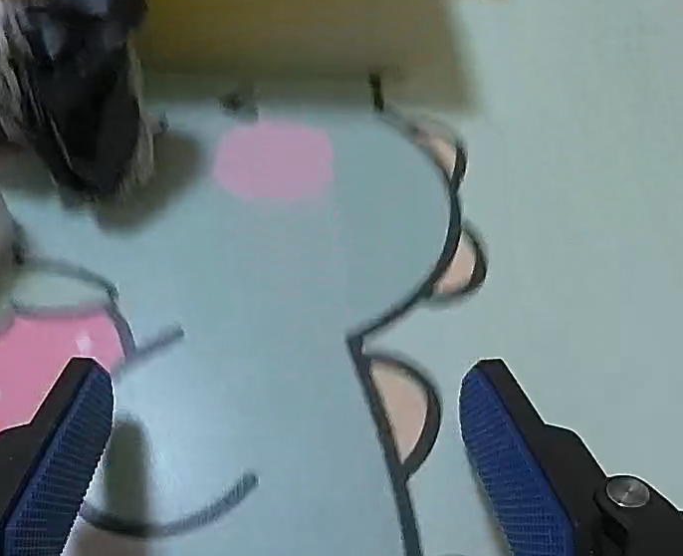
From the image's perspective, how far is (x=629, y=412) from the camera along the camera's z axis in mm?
129

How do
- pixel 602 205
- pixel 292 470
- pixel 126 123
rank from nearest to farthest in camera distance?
pixel 292 470, pixel 126 123, pixel 602 205

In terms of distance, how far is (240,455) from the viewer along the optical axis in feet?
0.39

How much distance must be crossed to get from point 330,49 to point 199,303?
9.5cm

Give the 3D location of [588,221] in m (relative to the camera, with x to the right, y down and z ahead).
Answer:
(0.070, -0.014, 0.162)

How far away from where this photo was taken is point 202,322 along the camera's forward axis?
13.8 centimetres

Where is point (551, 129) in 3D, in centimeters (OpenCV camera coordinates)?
(6.8, -4.6, 18.5)

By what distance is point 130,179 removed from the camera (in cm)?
15.5

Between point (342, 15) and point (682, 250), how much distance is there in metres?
0.12

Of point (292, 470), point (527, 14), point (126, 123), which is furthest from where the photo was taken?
point (527, 14)

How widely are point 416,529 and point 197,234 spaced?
0.09m

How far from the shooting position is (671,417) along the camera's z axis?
0.419 feet

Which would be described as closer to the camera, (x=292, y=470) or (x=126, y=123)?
(x=292, y=470)

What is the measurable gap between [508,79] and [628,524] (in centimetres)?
16.4

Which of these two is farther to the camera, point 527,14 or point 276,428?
point 527,14

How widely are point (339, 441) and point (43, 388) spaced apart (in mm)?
66

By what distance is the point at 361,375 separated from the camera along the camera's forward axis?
0.433 feet

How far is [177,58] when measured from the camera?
184 millimetres

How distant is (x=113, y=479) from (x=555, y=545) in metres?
0.08

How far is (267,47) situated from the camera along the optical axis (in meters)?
0.18

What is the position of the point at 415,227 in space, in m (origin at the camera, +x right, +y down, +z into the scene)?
(0.019, -0.013, 0.158)

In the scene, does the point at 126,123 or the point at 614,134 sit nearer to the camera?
the point at 126,123

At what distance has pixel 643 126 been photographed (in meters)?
0.19
